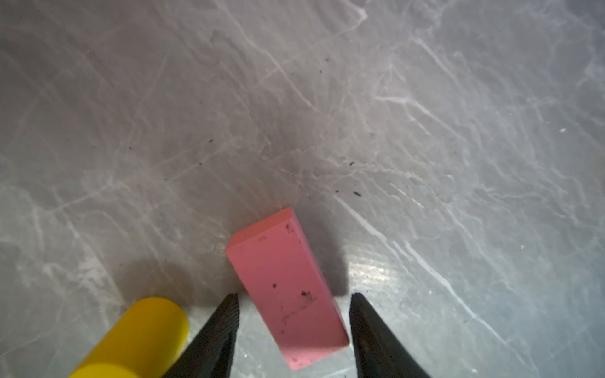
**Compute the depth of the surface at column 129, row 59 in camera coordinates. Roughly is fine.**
Roughly 8 centimeters

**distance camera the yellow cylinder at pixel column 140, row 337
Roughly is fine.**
Roughly 8 centimeters

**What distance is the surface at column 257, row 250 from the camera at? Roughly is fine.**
Roughly 8 centimeters

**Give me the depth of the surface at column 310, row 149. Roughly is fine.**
Roughly 9 centimeters

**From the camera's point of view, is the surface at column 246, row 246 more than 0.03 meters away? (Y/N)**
Y

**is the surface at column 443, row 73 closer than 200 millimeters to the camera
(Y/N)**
Y

